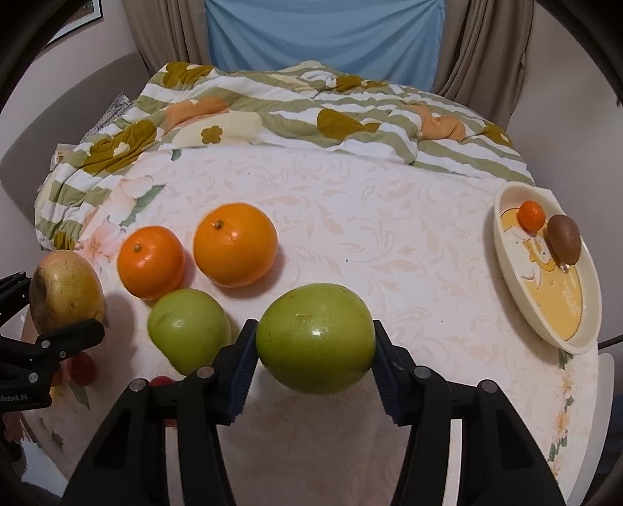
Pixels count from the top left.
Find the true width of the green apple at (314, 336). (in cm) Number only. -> 5.1
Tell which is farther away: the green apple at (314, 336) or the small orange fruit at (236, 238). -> small orange fruit
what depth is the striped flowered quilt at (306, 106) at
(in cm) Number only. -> 59.9
